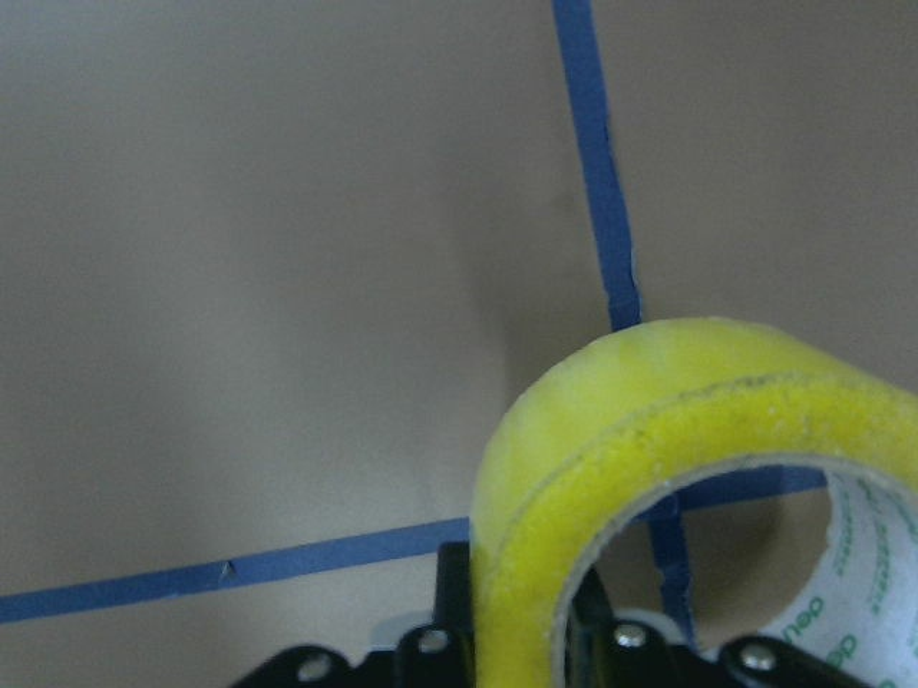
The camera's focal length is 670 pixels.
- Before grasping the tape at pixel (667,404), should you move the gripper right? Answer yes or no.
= yes
